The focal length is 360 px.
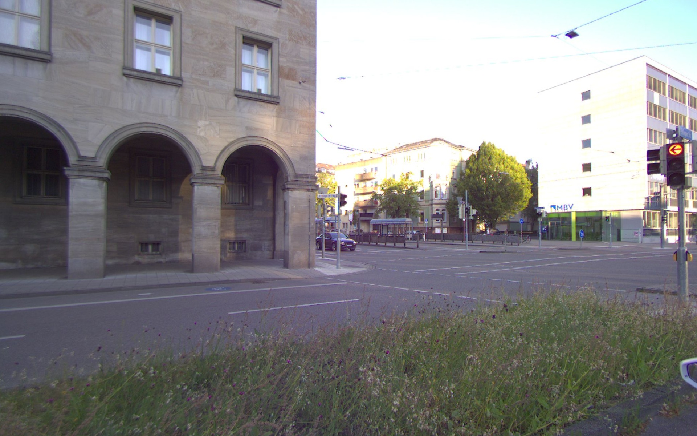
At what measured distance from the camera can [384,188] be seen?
63.3 metres

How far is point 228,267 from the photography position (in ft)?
45.3

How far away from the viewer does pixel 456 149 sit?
67133mm

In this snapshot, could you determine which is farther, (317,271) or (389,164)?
(389,164)

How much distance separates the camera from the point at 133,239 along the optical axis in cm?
1494

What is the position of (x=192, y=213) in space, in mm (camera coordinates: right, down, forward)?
(-5732, -263, 12896)

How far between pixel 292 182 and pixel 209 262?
4.41 meters

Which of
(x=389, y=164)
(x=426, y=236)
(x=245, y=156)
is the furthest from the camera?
(x=389, y=164)

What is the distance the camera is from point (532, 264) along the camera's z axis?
1591cm

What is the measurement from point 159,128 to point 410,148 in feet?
192

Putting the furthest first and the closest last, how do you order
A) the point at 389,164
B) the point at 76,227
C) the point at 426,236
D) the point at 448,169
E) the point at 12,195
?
1. the point at 389,164
2. the point at 448,169
3. the point at 426,236
4. the point at 12,195
5. the point at 76,227

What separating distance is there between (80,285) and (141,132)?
5359mm

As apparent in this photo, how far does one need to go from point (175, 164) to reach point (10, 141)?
5431 mm

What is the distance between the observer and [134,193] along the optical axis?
15.2 m

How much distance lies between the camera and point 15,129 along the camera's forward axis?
13124 millimetres

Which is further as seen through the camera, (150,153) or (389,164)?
(389,164)

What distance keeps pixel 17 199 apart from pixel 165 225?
193 inches

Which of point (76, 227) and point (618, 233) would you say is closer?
point (76, 227)

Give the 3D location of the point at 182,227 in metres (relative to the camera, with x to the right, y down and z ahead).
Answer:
(-7.49, 0.32, 15.85)

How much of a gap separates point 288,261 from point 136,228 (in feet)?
21.5

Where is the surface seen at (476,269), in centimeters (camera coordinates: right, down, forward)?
(513, 190, 1462)

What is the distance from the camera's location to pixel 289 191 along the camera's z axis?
48.5 ft

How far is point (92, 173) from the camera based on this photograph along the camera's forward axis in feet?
37.3
